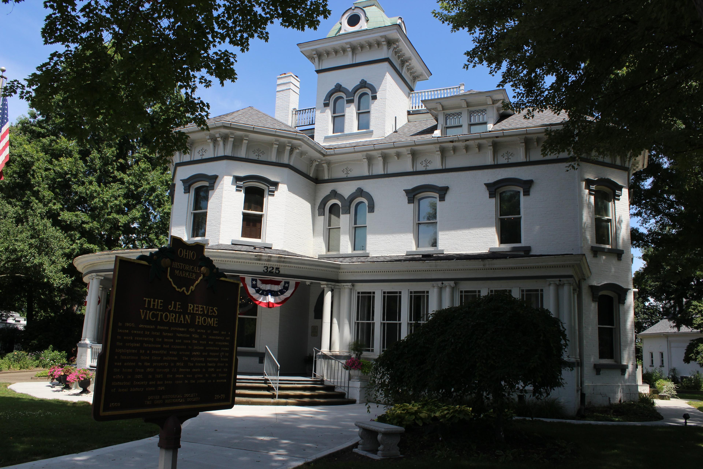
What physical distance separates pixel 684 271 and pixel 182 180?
52.3 ft

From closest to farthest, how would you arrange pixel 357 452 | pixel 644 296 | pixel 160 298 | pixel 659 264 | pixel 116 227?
1. pixel 160 298
2. pixel 357 452
3. pixel 659 264
4. pixel 116 227
5. pixel 644 296

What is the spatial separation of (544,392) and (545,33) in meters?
9.85

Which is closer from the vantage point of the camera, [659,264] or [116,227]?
[659,264]

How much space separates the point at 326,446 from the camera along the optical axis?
31.1 ft

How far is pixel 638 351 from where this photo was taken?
53.6m

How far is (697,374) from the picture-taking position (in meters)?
34.9

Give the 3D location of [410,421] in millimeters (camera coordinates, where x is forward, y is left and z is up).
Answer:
(9836, -1078, -3396)

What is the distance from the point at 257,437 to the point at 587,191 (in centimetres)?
1310

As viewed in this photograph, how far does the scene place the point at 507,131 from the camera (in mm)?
17625

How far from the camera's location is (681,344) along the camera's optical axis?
4222 cm

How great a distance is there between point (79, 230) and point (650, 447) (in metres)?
27.2

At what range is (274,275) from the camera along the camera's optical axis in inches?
665

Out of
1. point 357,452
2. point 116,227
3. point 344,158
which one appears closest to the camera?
point 357,452

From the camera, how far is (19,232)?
25.4 meters

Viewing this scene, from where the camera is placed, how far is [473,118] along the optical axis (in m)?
19.9

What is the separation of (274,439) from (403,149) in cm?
1199

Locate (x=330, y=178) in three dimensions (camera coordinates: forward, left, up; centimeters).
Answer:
(2061, 81, 215)

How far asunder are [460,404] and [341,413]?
493cm

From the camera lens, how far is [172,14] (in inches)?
381

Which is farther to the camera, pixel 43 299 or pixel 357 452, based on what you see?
pixel 43 299

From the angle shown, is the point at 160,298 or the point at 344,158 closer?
the point at 160,298

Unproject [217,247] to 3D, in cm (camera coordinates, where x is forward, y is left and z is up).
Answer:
(1766, 436, -42)
